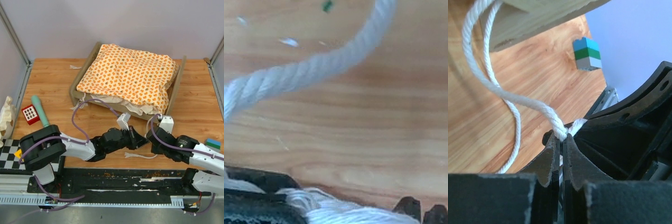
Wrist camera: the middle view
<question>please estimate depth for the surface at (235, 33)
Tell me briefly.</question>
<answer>The distance from the camera to the surface at (235, 33) is 0.25 meters.</answer>
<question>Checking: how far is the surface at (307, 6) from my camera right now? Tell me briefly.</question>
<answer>The z-distance from the camera to the surface at (307, 6) is 0.23 meters.</answer>
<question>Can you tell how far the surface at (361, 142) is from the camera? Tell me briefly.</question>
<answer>The estimated depth of the surface at (361, 142) from the camera is 0.23 meters.</answer>
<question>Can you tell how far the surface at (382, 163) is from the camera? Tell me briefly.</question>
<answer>The distance between the lens and the surface at (382, 163) is 0.23 meters.</answer>
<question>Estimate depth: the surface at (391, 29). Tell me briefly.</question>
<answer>In camera coordinates, the surface at (391, 29) has a depth of 0.22 meters.</answer>
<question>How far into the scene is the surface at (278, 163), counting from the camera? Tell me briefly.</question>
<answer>The distance between the lens and the surface at (278, 163) is 0.25 meters.</answer>
